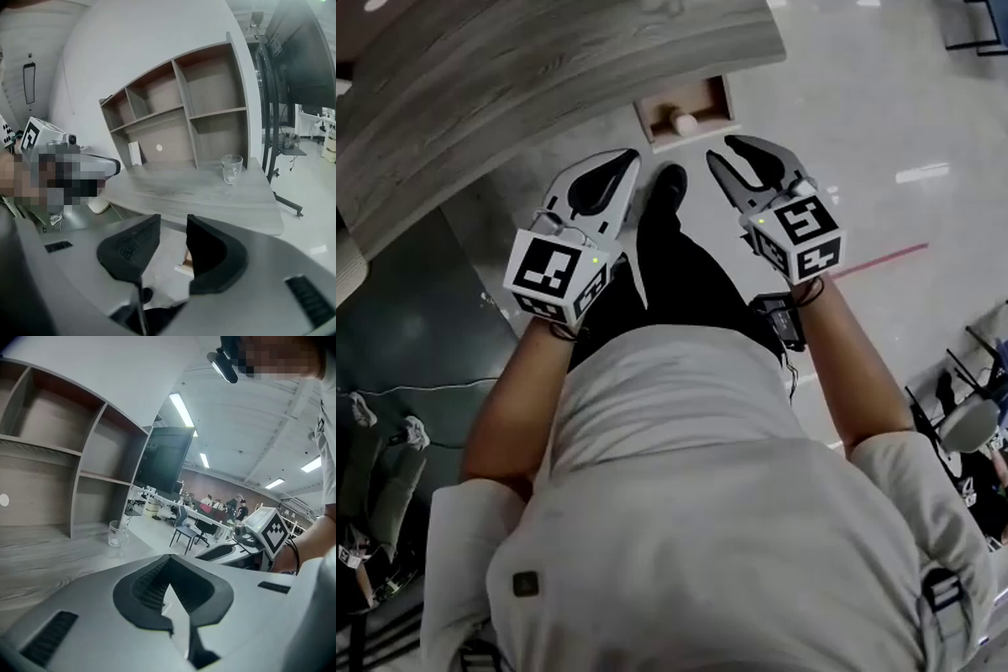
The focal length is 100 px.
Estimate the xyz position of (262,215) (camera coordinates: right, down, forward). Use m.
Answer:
(0.269, 0.141, 0.216)

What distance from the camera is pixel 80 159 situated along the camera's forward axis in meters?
0.125

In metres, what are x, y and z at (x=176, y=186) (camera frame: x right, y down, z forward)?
(0.038, 0.088, 0.483)

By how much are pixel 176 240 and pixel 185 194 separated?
0.790m

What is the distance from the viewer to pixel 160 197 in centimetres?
44.8

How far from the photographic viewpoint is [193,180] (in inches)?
19.16

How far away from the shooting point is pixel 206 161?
2.029 ft

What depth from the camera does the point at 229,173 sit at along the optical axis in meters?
0.353

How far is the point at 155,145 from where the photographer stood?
30.88 inches

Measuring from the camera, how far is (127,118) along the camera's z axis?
77.5cm

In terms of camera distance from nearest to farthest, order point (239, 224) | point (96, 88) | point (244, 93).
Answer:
1. point (239, 224)
2. point (244, 93)
3. point (96, 88)

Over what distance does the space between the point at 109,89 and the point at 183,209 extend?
3.371ft

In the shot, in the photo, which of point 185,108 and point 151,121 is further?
point 151,121

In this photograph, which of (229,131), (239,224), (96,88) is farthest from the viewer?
(96,88)

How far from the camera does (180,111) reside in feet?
1.821

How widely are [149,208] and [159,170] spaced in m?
0.327

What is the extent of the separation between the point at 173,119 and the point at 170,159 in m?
0.291

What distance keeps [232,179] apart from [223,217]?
6.27 inches

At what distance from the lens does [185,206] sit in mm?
363

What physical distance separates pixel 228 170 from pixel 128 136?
2.701 ft

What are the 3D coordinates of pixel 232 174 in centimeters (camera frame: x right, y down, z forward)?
(23.8, 2.4, 34.5)

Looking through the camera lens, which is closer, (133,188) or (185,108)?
(185,108)

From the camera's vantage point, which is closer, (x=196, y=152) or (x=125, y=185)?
(x=196, y=152)
